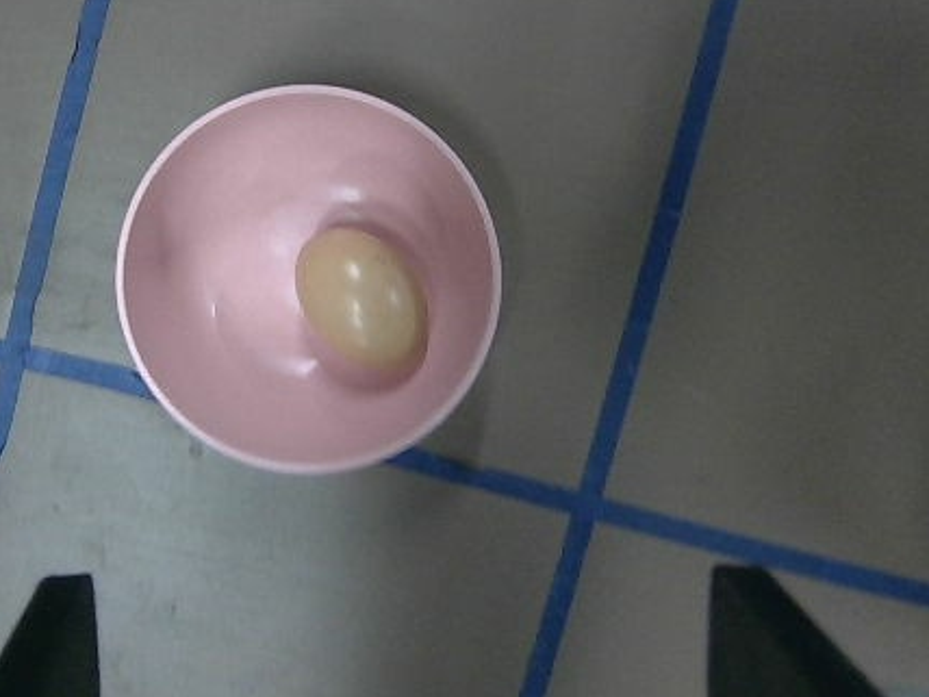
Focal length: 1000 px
The approach depth from the fingertips to the brown egg at (361, 294) is about 21 cm.
